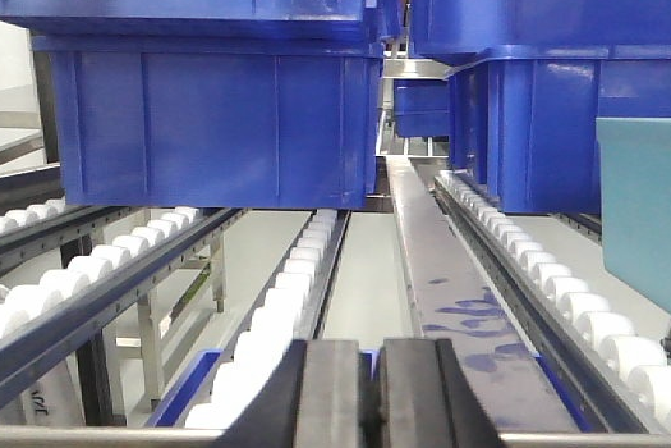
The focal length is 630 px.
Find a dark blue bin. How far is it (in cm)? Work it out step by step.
Location: (198, 122)
Opposite edges: (57, 120), (373, 125)
Size in pixels = √((373 - 57)² + (125 - 120)²) = 316 px
Physical size ≈ 32.5 cm
Distance = focal length × physical size / size in pixels = 630 × 32.5 / 316 = 64.8 cm
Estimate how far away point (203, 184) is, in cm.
66.9
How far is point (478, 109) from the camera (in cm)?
79.9
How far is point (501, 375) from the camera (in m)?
0.253
